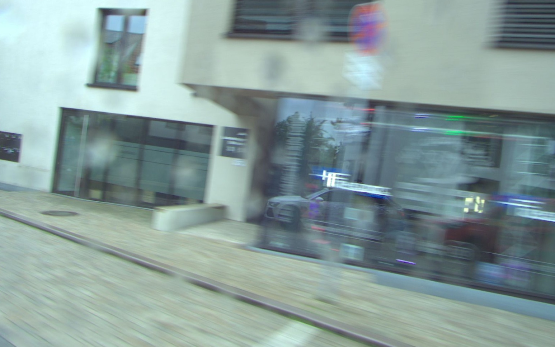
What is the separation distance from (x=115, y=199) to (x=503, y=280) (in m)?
11.5

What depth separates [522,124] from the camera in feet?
18.8

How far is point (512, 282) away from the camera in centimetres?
623

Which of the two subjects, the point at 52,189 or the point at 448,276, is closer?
the point at 448,276

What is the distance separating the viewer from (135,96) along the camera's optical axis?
1065 cm

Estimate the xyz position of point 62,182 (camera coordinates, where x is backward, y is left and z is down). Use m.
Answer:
(-11.87, 7.37, 0.30)

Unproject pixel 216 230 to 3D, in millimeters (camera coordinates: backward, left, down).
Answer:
(-7844, 1365, 1234)

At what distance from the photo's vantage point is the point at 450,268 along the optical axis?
269 inches

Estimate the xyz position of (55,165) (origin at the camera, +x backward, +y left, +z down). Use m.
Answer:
(-11.44, 7.32, -0.24)

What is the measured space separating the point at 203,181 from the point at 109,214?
2623mm

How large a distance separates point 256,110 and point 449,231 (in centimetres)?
570

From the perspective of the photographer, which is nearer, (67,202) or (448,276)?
(448,276)

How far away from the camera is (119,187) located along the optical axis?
12566 millimetres

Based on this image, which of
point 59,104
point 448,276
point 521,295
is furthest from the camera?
point 59,104

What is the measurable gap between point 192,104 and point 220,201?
2.82m

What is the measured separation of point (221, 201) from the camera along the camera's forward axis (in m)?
9.80

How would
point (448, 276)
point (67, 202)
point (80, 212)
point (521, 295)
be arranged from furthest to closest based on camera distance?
point (67, 202) > point (80, 212) > point (448, 276) > point (521, 295)

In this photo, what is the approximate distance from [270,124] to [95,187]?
23.1 feet

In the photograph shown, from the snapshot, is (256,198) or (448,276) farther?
(256,198)

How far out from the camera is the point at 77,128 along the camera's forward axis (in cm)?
1223

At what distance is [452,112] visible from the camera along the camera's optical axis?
568cm

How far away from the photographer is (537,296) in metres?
5.28

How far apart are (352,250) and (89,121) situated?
10815mm
